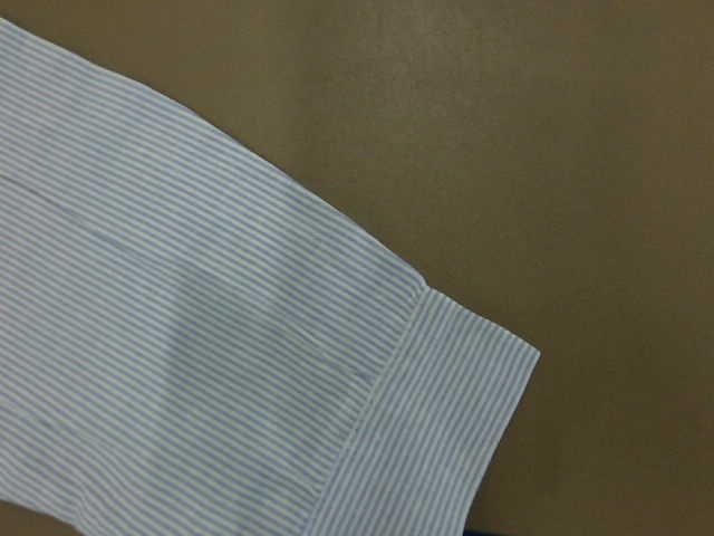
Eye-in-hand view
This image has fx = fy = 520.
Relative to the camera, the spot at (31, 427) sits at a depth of 16.9 cm.
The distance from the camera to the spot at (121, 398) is 16.9 cm.
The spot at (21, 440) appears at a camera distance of 16.9 cm.
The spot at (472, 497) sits 16.5 cm from the camera.
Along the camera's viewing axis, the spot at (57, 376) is 17.1 cm out.
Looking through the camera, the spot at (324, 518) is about 16.1 cm away.
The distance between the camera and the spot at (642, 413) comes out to 16.8 cm.
